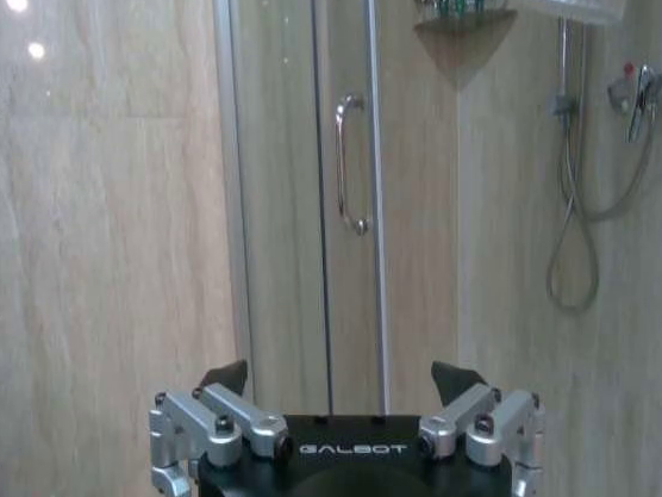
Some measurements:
Query: Which has more distance from the camera: the spot at (335, 281) or the spot at (145, 85)?
a. the spot at (335, 281)
b. the spot at (145, 85)
Result: b
Query: How much more remote from the camera is the spot at (514, 365) than the spot at (176, 293)?
a. 0.082 m
b. 0.330 m
c. 0.164 m
Result: b
Query: Relative to the camera, is the spot at (43, 215) nearer than the spot at (192, 308)?
a. No
b. Yes
Result: b
Query: If you measured straight from the spot at (145, 85) to the spot at (176, 293) with a ruler, what would you get?
a. 0.230 m
b. 0.337 m
Result: b
Query: Work out how far the spot at (325, 259) is from the camera's viewpoint.
a. 0.405 m
b. 0.601 m
c. 0.273 m
Result: b
Query: I need the actual distance from the spot at (192, 308) to the spot at (335, 281), not the on-screen one.
a. 1.718 m
b. 1.083 m
c. 0.431 m
d. 0.683 m
Result: c
Query: The spot at (514, 365) is how far from the spot at (325, 259)?
a. 0.851 m
b. 1.743 m
Result: a
